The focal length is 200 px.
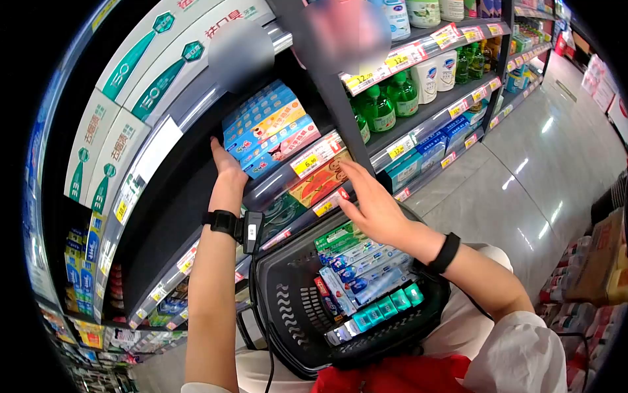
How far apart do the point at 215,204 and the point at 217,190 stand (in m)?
0.024

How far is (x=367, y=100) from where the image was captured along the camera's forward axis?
452 mm

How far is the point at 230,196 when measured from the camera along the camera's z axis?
315mm

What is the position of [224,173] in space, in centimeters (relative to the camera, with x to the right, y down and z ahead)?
(-15.1, -4.1, 31.9)

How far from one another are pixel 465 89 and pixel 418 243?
56.8cm

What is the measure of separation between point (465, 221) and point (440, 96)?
53.5 cm

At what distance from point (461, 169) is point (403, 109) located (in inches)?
21.05

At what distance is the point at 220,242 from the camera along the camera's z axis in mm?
272

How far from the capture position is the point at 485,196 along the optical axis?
662 millimetres

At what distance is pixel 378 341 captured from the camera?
386 mm

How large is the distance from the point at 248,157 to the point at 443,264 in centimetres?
37.2

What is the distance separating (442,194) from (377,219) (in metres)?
0.689

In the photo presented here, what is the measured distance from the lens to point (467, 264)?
0.207 metres

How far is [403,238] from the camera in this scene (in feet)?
0.848

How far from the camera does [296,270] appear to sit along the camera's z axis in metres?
0.674

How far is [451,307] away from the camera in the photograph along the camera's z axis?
27.7 centimetres

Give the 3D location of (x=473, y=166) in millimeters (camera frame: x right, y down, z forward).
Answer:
(736, -158, 725)

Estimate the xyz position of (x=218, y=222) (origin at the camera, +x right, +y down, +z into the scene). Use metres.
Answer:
(-0.146, 0.037, 0.284)
